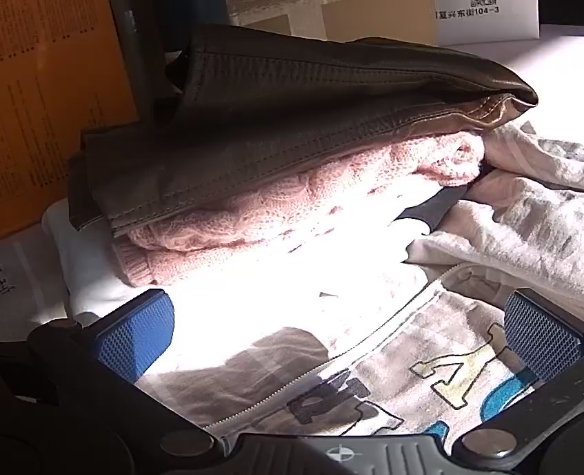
[request] Is pixel <553, 184> at a shallower depth than pixel <25, 111>?
[reply] Yes.
[request] Estimate how far from the lens pixel <413, 87> is.
[reply] 10 inches.
[request] Give me the depth of pixel <206, 206>.
[reply] 9 inches.
[request] Not the pixel distance, the real one: how far is pixel <413, 87> from pixel <25, 111>?
[reply] 14 inches.
[request] i need the depth for pixel <65, 166>
[reply] 18 inches.
[request] what is distance of pixel <530, 197> to the camera
[reply] 9 inches.
[request] how about pixel <100, 152>, is it farther than 4 inches from the camera
[reply] Yes.
